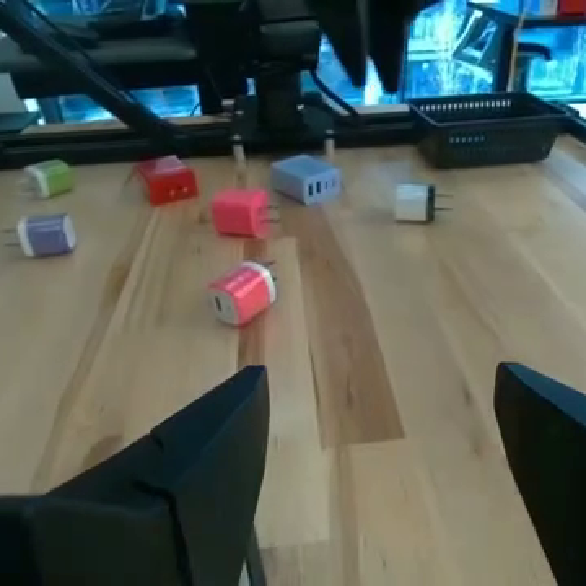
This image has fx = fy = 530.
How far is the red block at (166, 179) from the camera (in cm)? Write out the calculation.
Physical span ~ 4.5 cm
Edge pixels: (147, 184), (193, 173)
Span in the image = sqrt((193 - 147)**2 + (184 - 173)**2) = 47 px
Depth = focal length * physical span / span in the image = 530 * 4.5 / 47 = 50.7 cm
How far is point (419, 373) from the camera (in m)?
0.311
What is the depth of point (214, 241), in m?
0.452
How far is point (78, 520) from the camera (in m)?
0.041
